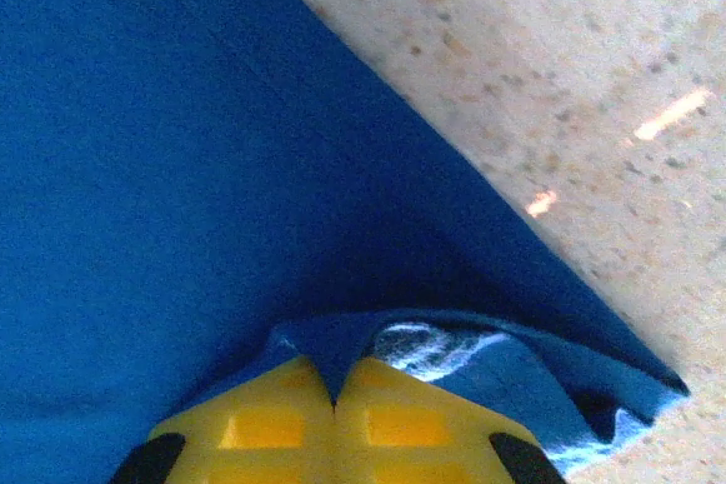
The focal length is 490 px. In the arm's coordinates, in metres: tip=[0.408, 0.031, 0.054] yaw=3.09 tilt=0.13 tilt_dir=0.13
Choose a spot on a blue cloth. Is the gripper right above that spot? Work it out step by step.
Blue cloth: at (171, 174)
Where the gripper would land: (354, 260)
Error right in the image ≈ -0.045 m
Error up in the image ≈ 0.024 m
Image right, in the arm's axes = (cos(yaw), sin(yaw)) = (cos(3.09), sin(3.09)) = (-0.999, 0.052)
Image up, in the arm's axes = (-sin(yaw), cos(yaw)) = (-0.052, -0.999)
Move = error right * image right + error up * image up = -0.045 * (-0.999, 0.052) + 0.024 * (-0.052, -0.999) = (0.044, -0.026) m
Target = tip + move = (0.408, 0.031) + (0.044, -0.026) = (0.452, 0.005) m
Length of the move = sqrt(0.044^2 + (-0.026)^2) = 0.051 m
Lined up (within 0.02 m)? 0.051 >= 0.02, so no
